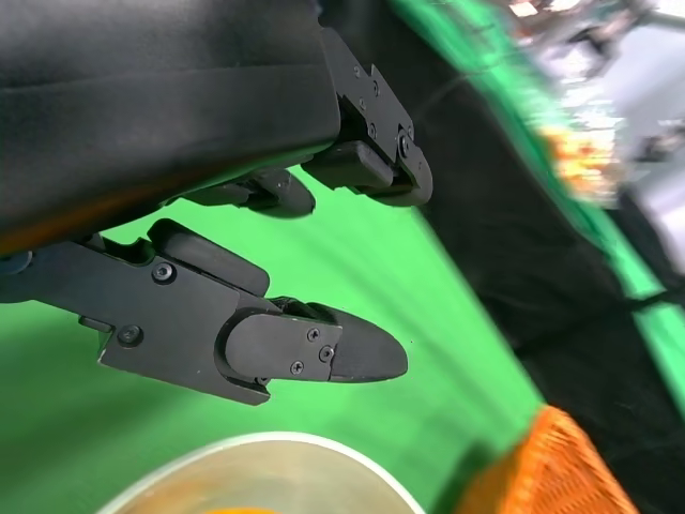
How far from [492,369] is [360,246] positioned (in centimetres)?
21.0

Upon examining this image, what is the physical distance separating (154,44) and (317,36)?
0.126 feet

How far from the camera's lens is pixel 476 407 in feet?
1.359

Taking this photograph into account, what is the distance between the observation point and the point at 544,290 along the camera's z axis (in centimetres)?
74.0

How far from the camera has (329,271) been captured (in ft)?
1.202

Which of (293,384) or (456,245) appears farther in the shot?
(456,245)

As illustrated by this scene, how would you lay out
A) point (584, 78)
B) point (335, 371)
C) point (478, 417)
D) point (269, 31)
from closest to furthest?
point (269, 31) < point (335, 371) < point (478, 417) < point (584, 78)

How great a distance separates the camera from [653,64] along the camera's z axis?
138.2 cm

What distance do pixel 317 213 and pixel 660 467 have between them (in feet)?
2.491

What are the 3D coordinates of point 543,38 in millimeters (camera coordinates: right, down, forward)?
(403, -457, 862)

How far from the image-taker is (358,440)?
30.5 centimetres

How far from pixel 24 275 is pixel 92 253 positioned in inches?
0.48

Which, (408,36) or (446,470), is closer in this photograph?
(446,470)

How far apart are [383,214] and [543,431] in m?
0.255

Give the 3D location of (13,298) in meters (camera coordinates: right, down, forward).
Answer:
(-0.064, 0.008, 0.078)

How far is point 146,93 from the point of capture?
0.063 m

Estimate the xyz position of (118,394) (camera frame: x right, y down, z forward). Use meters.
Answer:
(-0.123, 0.073, 0.221)

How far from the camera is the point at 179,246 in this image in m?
0.104

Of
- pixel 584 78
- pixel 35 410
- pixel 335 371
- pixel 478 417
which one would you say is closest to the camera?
pixel 335 371

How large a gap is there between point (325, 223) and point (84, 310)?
31.3cm

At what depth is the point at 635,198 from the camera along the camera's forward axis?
3.452ft

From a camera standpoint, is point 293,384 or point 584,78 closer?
point 293,384

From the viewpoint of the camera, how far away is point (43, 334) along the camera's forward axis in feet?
0.695
